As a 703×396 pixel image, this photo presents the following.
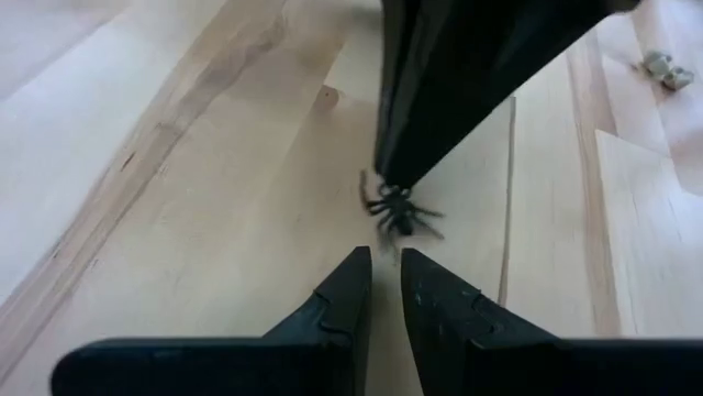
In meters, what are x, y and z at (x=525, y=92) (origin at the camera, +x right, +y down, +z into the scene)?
(0.087, -0.055, 0.179)

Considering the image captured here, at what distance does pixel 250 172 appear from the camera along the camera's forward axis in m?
0.120

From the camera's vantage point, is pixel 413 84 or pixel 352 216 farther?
pixel 352 216

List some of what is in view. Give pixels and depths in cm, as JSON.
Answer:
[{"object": "leg", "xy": [365, 190], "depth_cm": 12.7}, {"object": "small black spider", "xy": [398, 212], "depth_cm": 12.3}]

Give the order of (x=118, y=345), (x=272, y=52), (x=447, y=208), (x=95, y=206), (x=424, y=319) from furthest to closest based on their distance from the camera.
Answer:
1. (x=272, y=52)
2. (x=447, y=208)
3. (x=95, y=206)
4. (x=424, y=319)
5. (x=118, y=345)

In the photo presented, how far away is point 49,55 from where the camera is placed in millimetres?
126

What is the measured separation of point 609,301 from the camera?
127mm

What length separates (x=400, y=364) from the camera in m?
0.100

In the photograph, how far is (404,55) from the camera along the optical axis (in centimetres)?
10.9

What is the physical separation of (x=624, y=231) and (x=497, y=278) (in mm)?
70

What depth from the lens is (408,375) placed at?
99mm

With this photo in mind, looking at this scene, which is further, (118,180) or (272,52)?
(272,52)

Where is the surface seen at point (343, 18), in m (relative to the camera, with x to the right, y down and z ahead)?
(-0.006, -0.091, 0.176)

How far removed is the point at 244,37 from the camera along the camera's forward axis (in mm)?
153

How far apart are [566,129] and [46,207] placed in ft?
0.678

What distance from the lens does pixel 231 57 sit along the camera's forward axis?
145 millimetres

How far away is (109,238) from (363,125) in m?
0.093

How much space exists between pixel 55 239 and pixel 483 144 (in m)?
0.153
